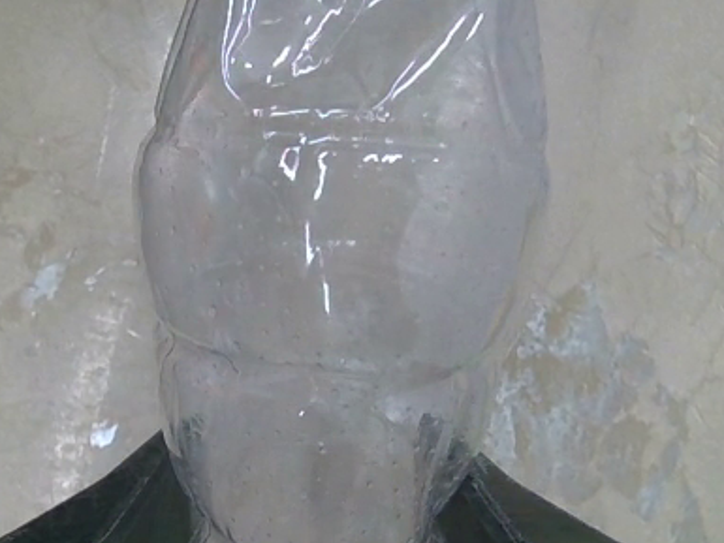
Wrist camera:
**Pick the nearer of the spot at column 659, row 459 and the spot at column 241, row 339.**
the spot at column 241, row 339

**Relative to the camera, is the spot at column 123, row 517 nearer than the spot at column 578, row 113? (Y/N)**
Y

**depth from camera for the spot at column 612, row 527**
approx. 272 mm

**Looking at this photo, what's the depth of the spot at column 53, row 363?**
approx. 259 mm

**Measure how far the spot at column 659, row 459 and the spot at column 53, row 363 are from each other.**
approx. 227 mm

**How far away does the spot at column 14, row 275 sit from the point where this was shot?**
approx. 262 mm

